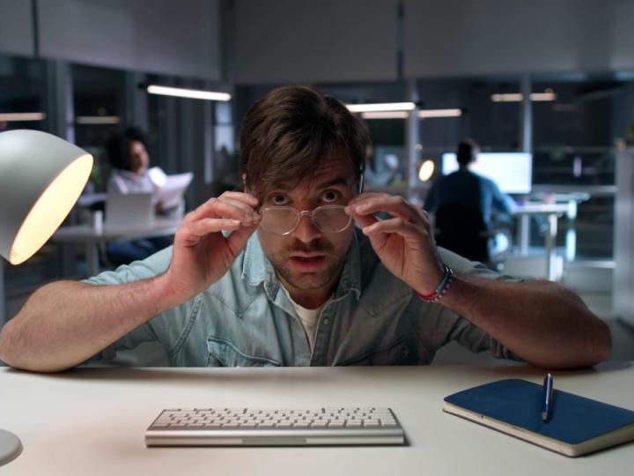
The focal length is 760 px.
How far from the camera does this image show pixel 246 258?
1.78 meters

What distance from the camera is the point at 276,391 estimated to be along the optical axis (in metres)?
1.46

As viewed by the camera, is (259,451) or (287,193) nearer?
(259,451)

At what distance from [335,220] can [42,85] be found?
5.36 meters

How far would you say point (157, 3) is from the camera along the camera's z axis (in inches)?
272

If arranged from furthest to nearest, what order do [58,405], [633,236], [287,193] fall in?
[633,236] → [287,193] → [58,405]

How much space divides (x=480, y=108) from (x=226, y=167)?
2780 mm

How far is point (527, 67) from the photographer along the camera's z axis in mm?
7457

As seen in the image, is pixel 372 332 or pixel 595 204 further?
pixel 595 204

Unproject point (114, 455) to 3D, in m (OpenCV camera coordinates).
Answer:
(-0.31, 0.33, 1.16)

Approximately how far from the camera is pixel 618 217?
6179 millimetres

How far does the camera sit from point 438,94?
8.28 meters

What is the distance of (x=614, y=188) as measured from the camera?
762 cm

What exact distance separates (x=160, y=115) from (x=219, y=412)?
6.88m

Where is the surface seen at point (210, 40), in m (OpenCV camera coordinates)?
(-1.10, -2.05, 7.88)

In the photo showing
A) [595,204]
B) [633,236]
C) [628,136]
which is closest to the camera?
[633,236]

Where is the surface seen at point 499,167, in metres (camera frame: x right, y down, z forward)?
(1.74, -0.67, 7.27)

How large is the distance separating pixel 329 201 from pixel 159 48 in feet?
18.9

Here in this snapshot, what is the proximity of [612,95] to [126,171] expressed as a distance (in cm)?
510

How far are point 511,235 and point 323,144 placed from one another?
218 inches

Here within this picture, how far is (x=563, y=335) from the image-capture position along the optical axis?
1.60 m

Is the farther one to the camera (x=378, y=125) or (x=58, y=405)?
(x=378, y=125)

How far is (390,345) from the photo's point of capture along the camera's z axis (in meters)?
1.77
